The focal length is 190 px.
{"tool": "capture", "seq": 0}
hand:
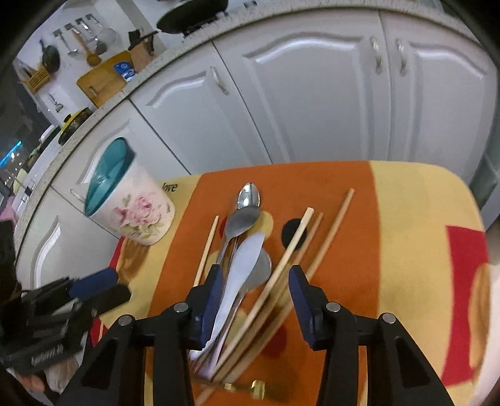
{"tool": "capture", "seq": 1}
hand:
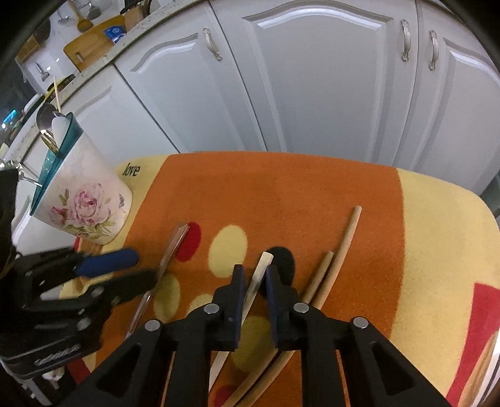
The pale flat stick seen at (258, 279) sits 13 cm from the camera.
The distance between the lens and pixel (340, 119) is 43 cm.
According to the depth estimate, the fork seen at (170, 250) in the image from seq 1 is 16 cm from the camera.
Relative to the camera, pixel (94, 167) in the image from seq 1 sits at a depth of 15 cm.
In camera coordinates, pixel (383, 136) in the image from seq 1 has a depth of 41 cm.
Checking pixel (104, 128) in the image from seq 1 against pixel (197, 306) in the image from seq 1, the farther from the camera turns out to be pixel (104, 128) in the image from seq 1.
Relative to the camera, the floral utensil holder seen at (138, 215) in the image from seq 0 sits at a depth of 23 cm.
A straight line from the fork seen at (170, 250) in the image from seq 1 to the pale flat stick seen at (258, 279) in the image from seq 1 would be 8 cm long.
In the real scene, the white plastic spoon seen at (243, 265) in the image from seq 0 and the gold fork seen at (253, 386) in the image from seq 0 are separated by 12 cm, point to point.
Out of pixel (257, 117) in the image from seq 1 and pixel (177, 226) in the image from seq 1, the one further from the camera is pixel (257, 117) in the image from seq 1.
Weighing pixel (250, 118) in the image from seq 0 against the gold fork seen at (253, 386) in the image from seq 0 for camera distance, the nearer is the gold fork seen at (253, 386) in the image from seq 0.
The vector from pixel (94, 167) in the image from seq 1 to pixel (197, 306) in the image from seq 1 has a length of 18 cm.
